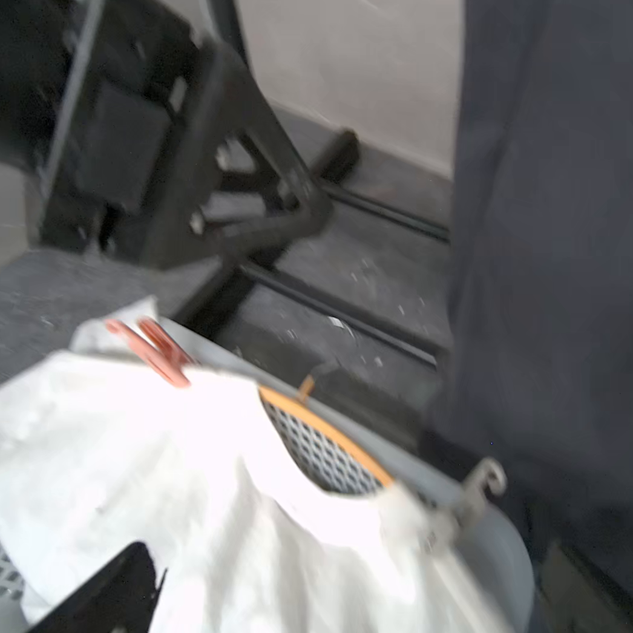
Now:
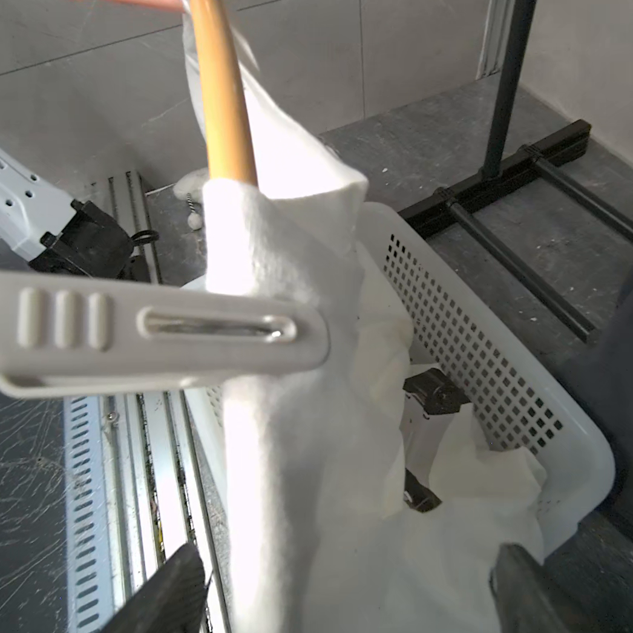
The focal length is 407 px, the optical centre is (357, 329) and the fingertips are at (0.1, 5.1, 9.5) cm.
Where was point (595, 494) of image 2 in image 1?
[526, 585]
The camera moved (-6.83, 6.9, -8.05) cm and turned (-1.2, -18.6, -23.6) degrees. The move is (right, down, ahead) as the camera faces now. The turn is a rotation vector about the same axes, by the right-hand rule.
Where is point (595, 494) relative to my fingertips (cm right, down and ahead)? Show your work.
In image 1: (526, 585)
Lens distortion: small
Corrected for the turn = (526, 585) rotated by (1.2, 18.6, 23.6) degrees = (556, 695)
Shift in y = 695 - 494 = 201 px
Pixels from centre = 695 - 329 = 366 px
Depth = (focal length × move down - pixels from centre × move ahead) / shift = (407 × 6.9 - 366 × (-8.05)) / 201 = (2808.3 - (-2946.3)) / 201 = 5754.6 / 201 = 28.6 cm
Right of the camera ≈ 16.8 cm
Down from the camera ≈ 10.9 cm
From the fingertips = (right, down, depth) - fingertips = (16.8, 10.9, 28.6) - (0.1, 5.1, 9.5) = (16.7, 5.8, 19.1) cm
Between the fingers? no
